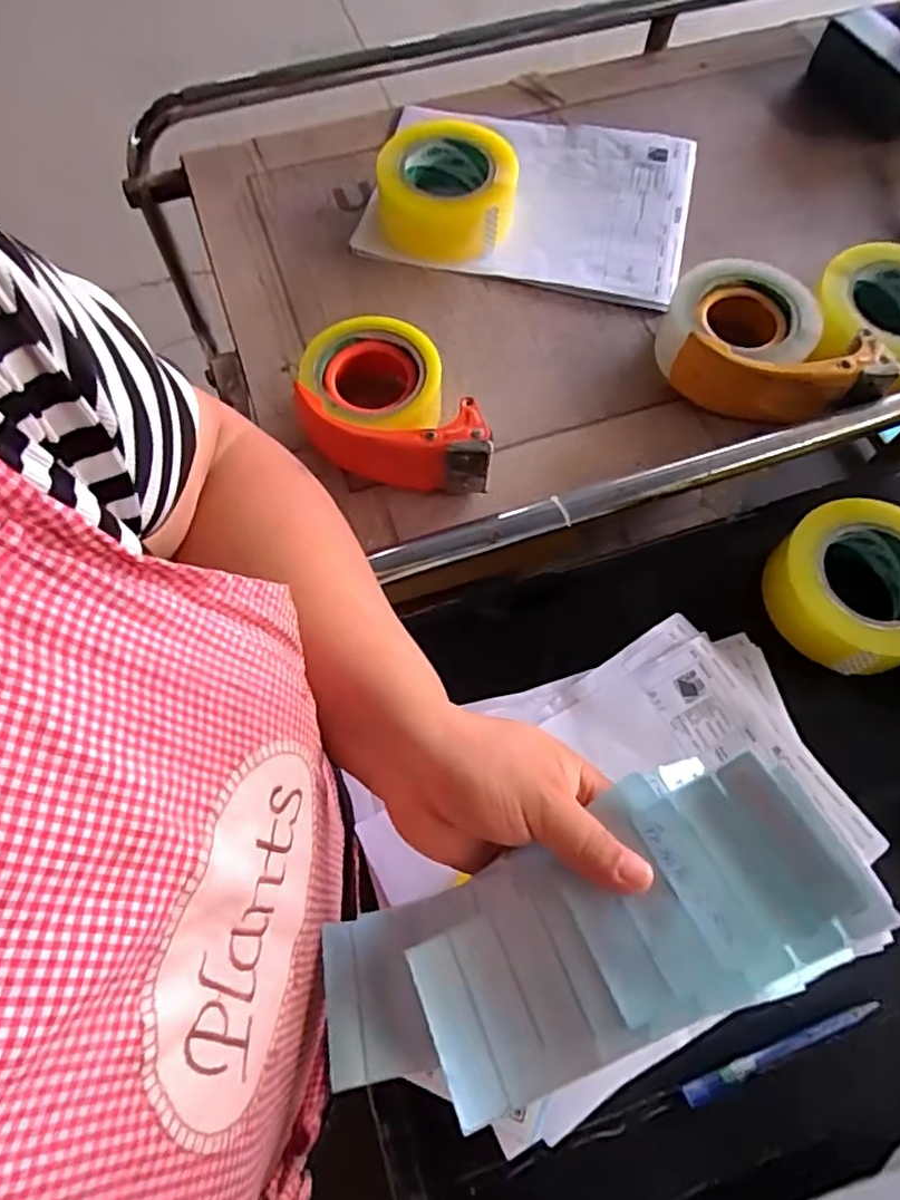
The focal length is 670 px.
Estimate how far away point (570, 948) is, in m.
0.279
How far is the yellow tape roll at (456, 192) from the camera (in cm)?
62.0
